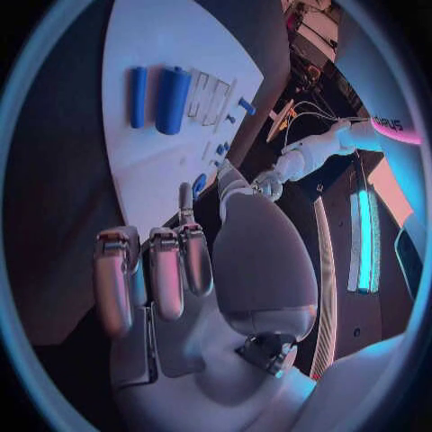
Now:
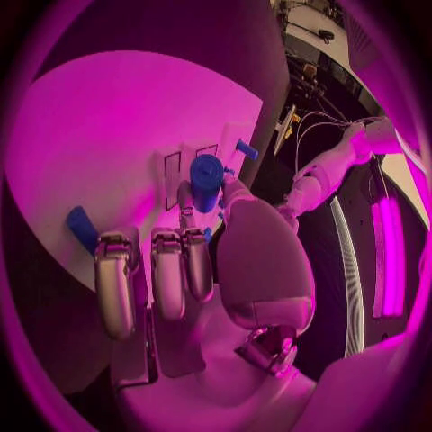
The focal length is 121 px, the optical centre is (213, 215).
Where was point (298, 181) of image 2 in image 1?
[285, 153]
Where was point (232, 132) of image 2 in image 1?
[237, 88]
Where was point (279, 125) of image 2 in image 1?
[275, 114]
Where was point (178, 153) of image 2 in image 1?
[207, 74]
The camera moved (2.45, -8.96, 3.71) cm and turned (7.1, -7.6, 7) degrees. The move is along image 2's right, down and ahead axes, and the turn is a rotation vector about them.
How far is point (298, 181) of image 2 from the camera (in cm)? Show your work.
Same point in image 1: (285, 153)
Lens distortion: too large to triangulate
Depth by eye ≈ 33.1 cm
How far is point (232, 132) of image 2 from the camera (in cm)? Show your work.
Same point in image 1: (237, 88)
Lens distortion: too large to triangulate
Depth by eye ≈ 19.0 cm
